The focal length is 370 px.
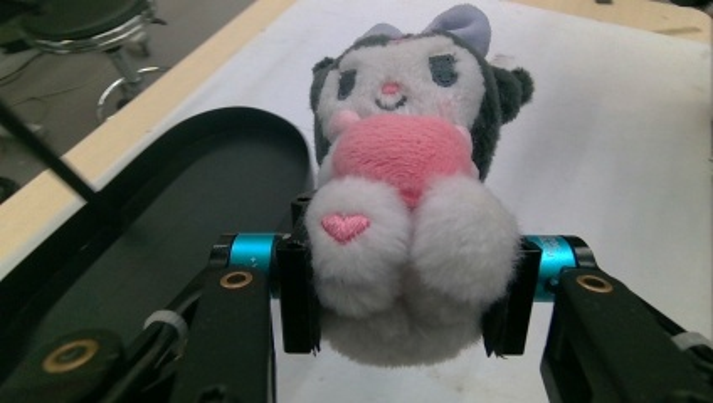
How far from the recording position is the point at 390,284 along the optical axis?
2.60 inches

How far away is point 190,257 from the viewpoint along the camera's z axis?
0.295 m

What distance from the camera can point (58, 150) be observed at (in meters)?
1.251

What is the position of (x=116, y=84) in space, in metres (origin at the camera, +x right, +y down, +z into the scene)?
(-0.797, -0.389, 1.203)

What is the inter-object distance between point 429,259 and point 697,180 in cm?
38.3

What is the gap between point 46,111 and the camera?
1.371 m

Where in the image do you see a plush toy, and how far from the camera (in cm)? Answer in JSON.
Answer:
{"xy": [407, 193], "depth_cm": 6.8}

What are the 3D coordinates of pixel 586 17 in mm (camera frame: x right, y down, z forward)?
(304, -245, 480)

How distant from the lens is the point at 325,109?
85mm

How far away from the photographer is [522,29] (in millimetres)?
448

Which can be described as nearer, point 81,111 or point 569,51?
point 569,51

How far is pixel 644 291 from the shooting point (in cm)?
26.6

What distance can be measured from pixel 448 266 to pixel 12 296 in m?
0.338

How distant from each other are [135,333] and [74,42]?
91.0 centimetres

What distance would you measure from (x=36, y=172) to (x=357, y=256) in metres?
1.566

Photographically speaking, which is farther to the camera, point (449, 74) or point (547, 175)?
point (547, 175)

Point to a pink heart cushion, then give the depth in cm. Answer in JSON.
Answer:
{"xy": [402, 157], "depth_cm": 6.9}

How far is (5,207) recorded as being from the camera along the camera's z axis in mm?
357
